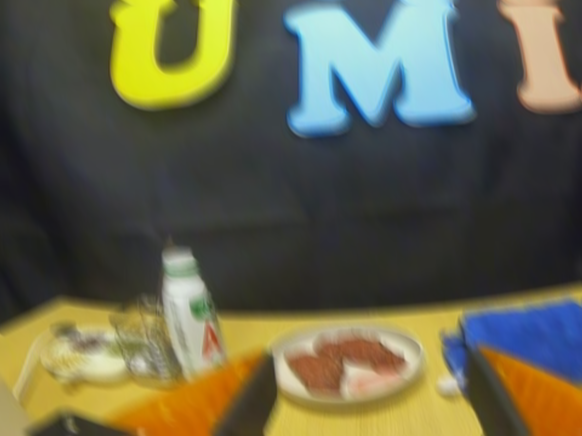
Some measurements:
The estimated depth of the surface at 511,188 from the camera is 688 mm.
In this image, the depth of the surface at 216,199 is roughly 763 mm.
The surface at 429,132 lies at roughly 695 mm from the camera.
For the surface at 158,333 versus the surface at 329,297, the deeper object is the surface at 329,297.
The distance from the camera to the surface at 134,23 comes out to 746 mm.
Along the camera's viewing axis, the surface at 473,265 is 717 mm out.
